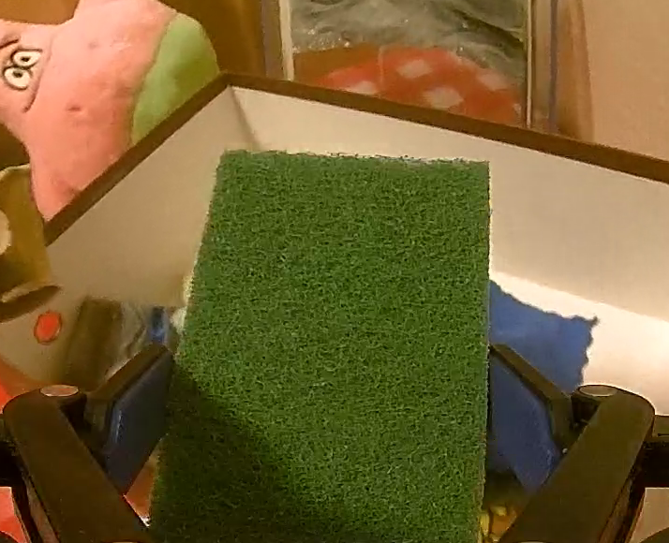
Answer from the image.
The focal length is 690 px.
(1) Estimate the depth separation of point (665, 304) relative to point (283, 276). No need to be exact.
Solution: 23 cm
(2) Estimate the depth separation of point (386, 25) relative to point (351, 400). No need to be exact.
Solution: 34 cm
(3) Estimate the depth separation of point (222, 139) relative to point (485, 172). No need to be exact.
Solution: 31 cm
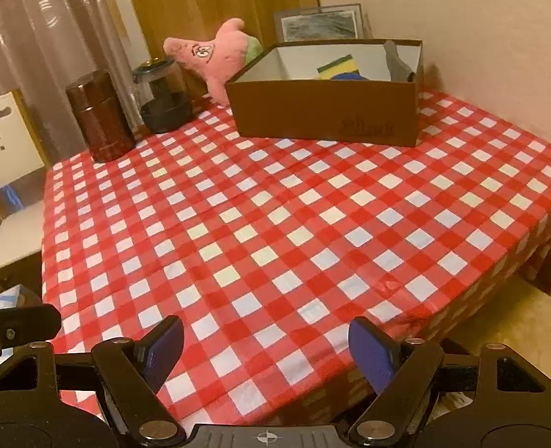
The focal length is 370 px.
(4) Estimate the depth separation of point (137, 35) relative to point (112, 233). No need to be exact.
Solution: 28 cm
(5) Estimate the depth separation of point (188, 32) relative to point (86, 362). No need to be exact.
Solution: 74 cm
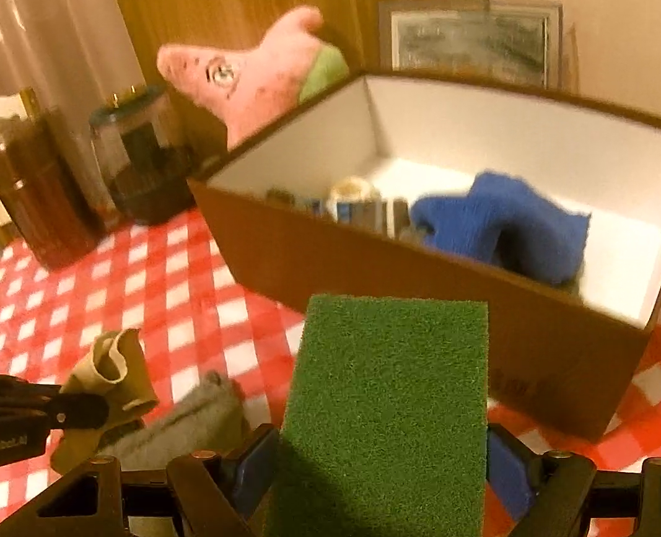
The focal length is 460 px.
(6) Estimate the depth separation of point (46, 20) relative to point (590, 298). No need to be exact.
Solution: 73 cm
